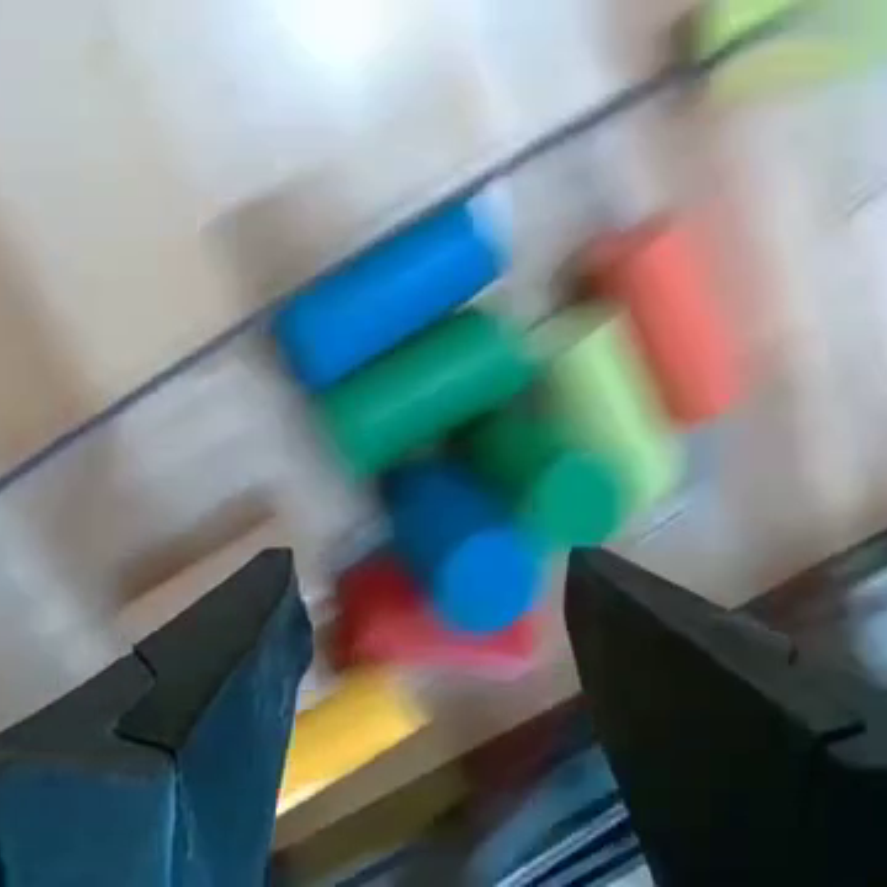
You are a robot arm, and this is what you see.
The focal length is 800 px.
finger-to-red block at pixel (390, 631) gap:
14.4 cm
